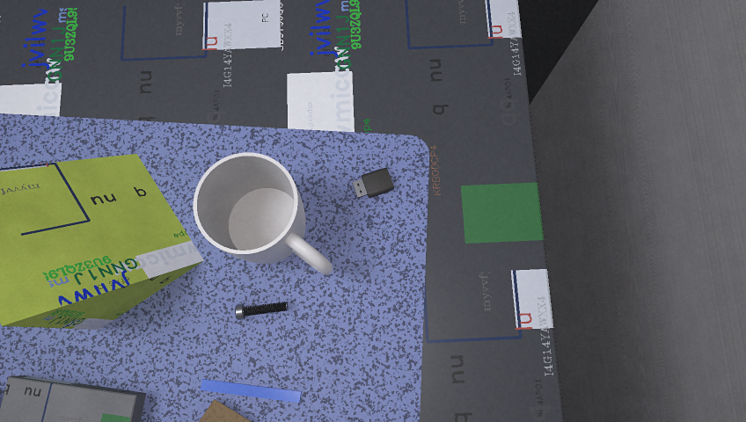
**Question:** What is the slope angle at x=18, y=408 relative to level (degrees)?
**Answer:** 0

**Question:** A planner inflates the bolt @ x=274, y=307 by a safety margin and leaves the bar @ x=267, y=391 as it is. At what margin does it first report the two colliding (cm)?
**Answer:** 5

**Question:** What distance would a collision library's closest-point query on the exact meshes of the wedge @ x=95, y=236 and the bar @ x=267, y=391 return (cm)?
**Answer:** 8

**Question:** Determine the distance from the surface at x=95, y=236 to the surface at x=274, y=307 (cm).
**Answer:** 14

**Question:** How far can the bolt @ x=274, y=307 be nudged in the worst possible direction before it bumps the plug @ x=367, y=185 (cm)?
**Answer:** 10

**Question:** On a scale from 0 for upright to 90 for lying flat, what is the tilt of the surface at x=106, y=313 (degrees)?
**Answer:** 0

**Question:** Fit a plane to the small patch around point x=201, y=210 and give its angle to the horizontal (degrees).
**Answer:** 89

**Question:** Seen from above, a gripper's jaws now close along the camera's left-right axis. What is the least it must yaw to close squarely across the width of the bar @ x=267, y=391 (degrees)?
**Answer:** 83

